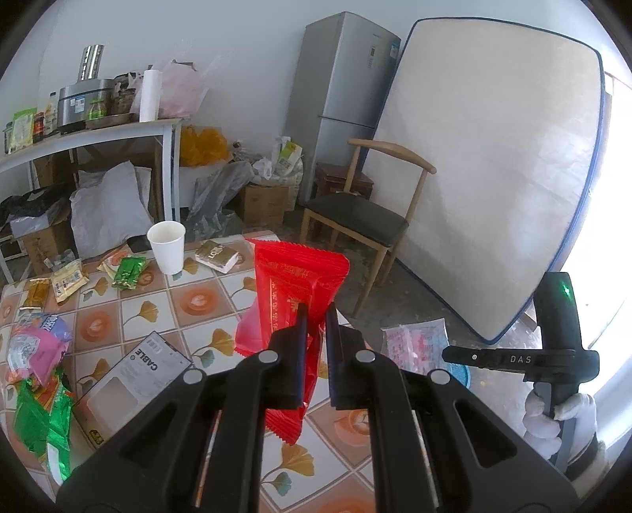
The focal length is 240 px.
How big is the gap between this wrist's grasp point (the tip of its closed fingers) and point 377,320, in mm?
1020

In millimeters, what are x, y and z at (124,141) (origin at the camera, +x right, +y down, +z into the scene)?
(-1341, -762, 1153)

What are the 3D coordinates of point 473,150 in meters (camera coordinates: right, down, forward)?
(0.833, -0.539, 1.017)

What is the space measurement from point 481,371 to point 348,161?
1690mm

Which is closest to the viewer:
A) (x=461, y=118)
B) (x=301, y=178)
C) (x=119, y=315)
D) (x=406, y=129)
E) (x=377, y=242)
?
(x=119, y=315)

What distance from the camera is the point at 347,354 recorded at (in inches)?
3.30

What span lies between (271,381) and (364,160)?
1.869 meters

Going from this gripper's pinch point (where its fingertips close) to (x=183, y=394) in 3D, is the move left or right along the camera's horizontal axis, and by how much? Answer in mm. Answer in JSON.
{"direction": "left", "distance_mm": 40}

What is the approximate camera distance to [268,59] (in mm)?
1528

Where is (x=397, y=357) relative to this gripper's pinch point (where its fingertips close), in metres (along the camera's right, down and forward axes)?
(0.080, 0.072, 0.088)

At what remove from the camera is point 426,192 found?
1.303 meters

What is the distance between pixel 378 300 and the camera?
1192mm

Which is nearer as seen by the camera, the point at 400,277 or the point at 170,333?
the point at 170,333

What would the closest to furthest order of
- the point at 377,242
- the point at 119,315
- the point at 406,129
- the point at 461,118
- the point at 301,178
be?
the point at 119,315, the point at 377,242, the point at 461,118, the point at 406,129, the point at 301,178

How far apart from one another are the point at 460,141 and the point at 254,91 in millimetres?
1609

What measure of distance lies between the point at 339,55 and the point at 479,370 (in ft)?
6.682

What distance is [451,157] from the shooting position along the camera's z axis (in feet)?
3.739

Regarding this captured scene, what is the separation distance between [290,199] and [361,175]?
1.877 ft

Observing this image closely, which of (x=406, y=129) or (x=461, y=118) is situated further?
(x=406, y=129)

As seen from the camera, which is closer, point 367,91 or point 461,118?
point 461,118

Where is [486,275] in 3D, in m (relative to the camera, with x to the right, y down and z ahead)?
(0.871, 0.125, 1.032)

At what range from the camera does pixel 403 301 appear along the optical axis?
122.1 cm

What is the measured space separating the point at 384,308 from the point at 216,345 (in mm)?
977

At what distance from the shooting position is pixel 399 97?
138.3 centimetres

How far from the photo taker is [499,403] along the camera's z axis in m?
0.693

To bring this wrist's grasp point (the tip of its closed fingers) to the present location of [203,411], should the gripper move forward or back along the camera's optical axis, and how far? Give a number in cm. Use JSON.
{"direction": "back", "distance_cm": 7.5}

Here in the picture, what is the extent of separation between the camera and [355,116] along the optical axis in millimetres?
1603
